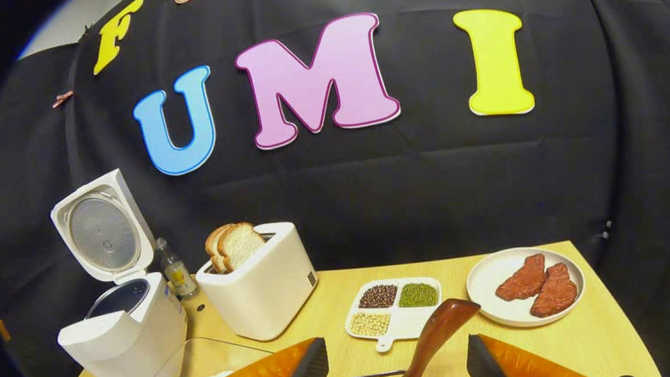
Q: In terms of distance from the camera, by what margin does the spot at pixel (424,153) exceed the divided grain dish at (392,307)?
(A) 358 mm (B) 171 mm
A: B
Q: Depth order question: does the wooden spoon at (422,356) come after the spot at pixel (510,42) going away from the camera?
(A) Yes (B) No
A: B
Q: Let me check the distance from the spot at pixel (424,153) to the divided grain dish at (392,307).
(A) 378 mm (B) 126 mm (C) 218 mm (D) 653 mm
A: A
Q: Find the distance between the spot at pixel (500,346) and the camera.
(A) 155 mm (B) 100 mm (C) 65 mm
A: B
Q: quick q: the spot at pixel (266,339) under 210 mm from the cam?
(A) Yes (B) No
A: B
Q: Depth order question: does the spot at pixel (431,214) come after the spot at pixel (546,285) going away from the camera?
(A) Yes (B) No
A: A
